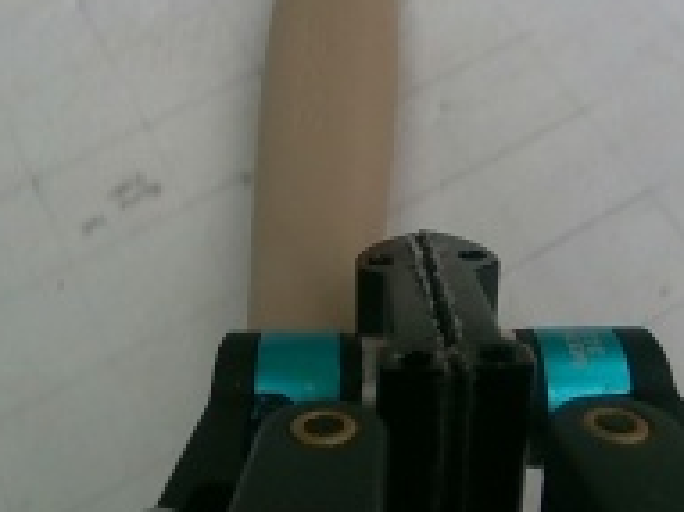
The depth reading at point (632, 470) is 6.3 cm.
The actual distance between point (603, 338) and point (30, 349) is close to 9.2 cm.
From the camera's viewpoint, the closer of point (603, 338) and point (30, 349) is point (603, 338).
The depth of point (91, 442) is 12.2 cm.
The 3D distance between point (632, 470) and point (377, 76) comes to 9.1 cm.
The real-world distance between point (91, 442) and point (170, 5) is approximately 8.7 cm.
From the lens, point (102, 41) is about 15.4 cm away.
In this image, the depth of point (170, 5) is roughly 15.6 cm.
